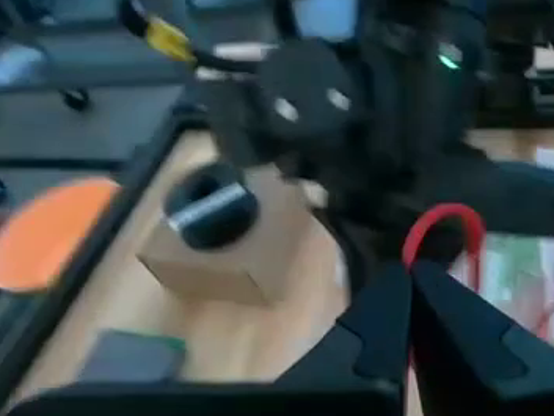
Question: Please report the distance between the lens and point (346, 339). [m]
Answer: 0.068 m

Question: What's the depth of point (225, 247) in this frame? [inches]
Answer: 16.2 in

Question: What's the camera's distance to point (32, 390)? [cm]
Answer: 44.3 cm

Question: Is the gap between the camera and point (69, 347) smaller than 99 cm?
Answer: yes

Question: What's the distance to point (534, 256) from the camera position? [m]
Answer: 0.343 m

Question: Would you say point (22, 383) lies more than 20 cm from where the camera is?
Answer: yes

